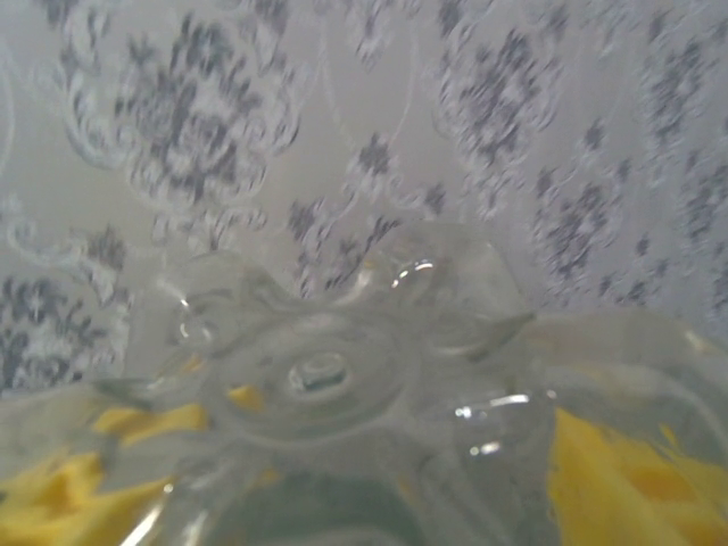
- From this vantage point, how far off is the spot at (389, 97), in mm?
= 155
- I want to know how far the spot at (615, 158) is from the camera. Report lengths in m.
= 0.220
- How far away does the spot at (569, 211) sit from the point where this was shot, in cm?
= 21.7
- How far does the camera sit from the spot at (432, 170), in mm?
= 173
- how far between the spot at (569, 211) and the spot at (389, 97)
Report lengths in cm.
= 11.4
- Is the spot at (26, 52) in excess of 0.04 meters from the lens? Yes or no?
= Yes.
